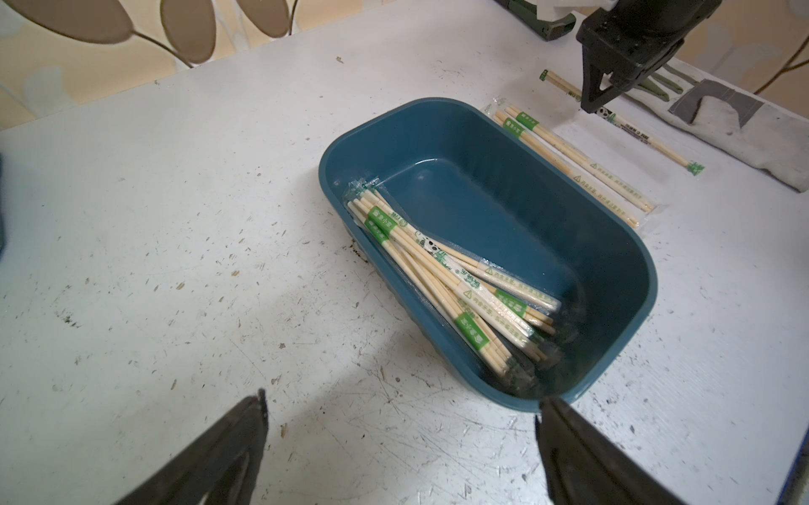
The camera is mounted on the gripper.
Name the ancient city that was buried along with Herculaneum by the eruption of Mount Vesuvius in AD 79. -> Pompeii
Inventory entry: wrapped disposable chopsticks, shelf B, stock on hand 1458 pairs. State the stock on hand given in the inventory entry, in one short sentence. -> The stock on hand is 1458 pairs.
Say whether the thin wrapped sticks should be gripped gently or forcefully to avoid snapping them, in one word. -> Gently
Does reaching the dark teal storage box at (504,205) mean moving the hand left or right? -> right
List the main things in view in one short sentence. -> There is a dark teal plastic bin, several wrapped pairs of chopsticks, a patterned cloth and black gripper parts on a worn white table.
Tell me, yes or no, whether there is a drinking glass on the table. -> No, there is no drinking glass on the table.
the depth at the dark teal storage box at (504,205)? Round it. -> 12 inches
